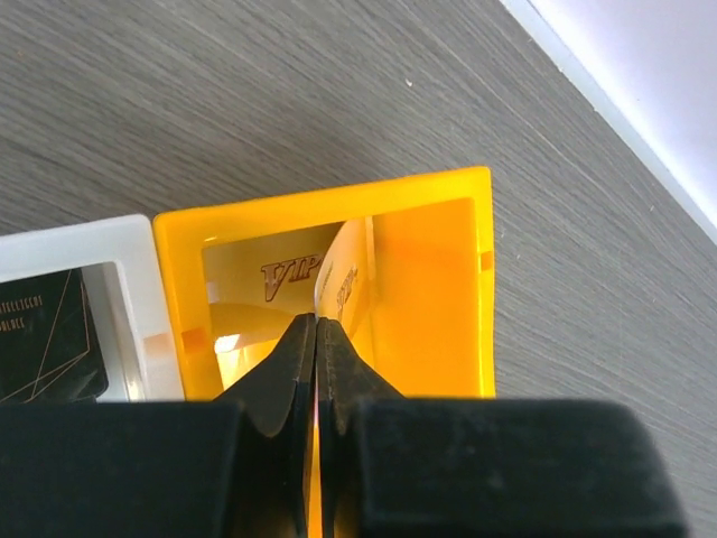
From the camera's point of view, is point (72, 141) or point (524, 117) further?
point (524, 117)

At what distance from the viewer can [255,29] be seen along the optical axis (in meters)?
0.204

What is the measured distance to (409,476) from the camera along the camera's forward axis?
1.22 inches

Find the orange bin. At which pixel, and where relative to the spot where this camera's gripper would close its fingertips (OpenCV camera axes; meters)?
[430,269], offset (0.044, -0.019, 0.059)

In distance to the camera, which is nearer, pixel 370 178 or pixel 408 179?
pixel 408 179

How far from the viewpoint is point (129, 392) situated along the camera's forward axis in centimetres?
18.1

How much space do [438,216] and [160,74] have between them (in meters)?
0.124

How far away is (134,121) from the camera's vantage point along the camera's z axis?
184mm

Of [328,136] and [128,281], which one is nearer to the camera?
[128,281]

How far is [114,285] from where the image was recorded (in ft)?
0.398

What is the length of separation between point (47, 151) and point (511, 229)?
0.822 feet

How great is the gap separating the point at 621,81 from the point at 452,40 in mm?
142

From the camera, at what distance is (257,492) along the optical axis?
4.7 centimetres

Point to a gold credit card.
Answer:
[346, 275]

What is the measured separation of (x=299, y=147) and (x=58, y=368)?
13.5cm

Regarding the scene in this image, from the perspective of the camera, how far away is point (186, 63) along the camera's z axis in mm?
190

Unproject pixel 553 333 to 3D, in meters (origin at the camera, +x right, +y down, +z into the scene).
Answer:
(0.135, 0.045, 0.347)

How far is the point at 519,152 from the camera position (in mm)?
300

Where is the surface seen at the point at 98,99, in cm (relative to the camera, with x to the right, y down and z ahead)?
(-9.9, -6.4, 17.5)
